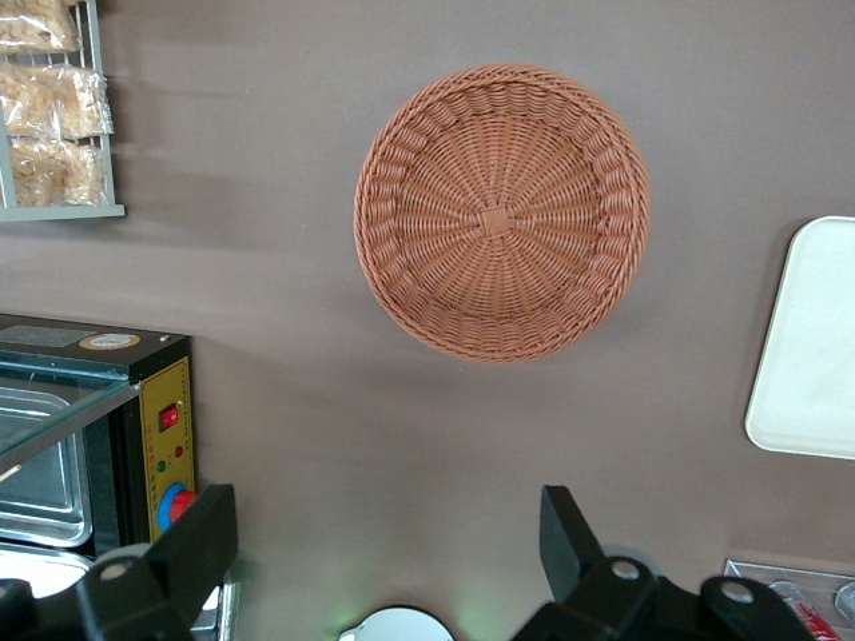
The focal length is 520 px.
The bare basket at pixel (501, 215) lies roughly 17.1 inches from the fingertips.
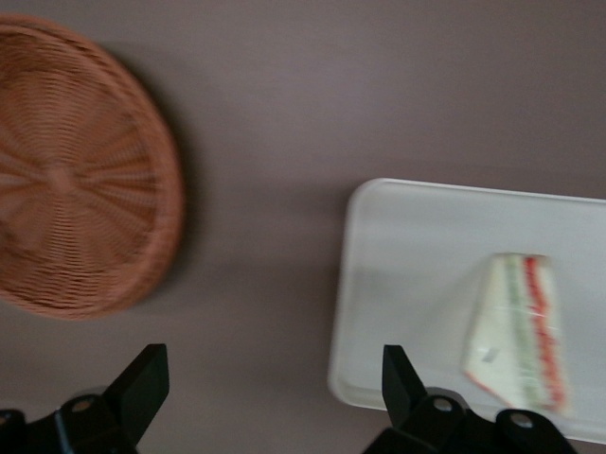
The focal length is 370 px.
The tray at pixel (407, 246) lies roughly 9.8 inches from the fingertips.
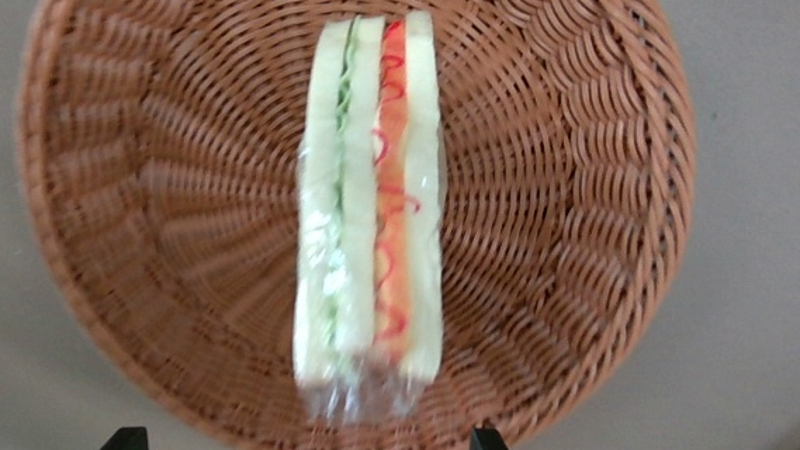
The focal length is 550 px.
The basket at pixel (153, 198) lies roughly 7.1 inches from the fingertips.
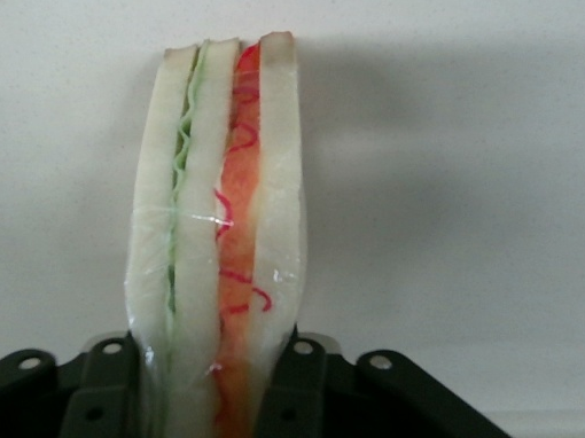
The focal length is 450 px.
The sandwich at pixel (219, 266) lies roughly 2.3 inches from the fingertips.
